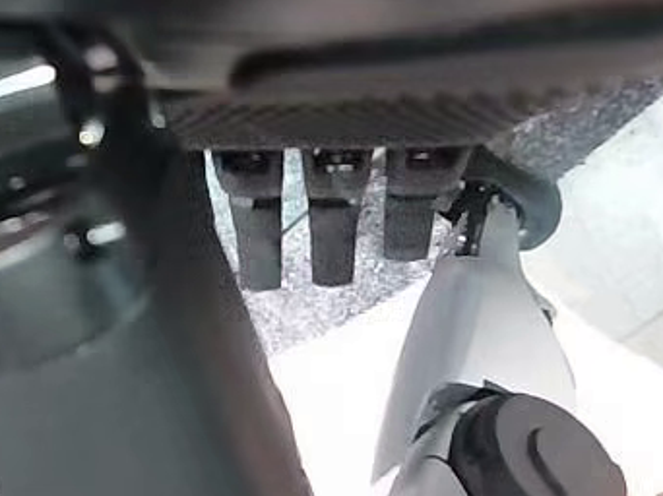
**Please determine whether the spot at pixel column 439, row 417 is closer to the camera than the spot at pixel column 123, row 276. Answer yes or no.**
no

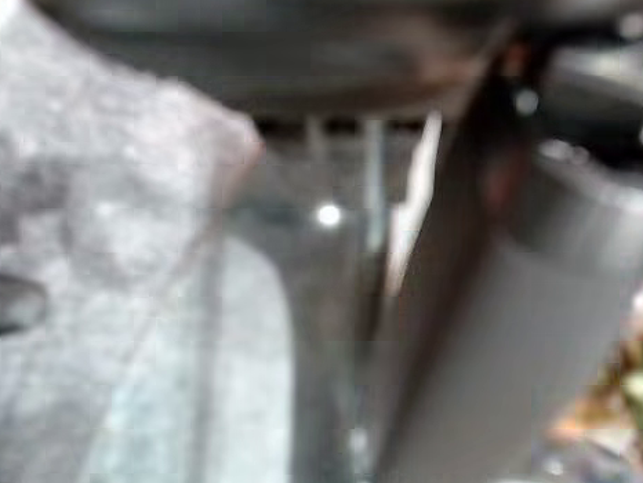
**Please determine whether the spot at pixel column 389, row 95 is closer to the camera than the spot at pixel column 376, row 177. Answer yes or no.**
yes

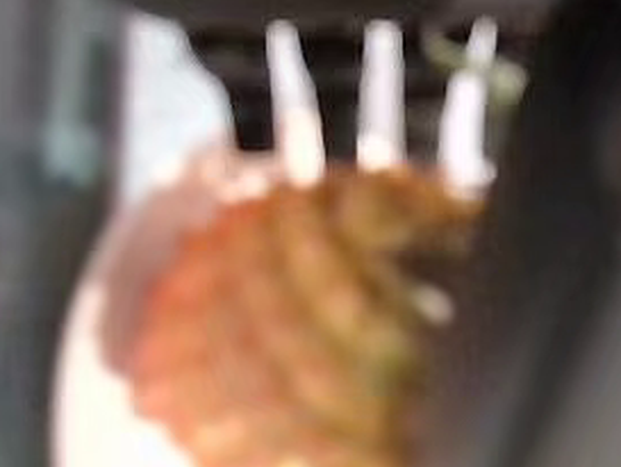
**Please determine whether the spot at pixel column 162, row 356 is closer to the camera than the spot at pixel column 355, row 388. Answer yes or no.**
no

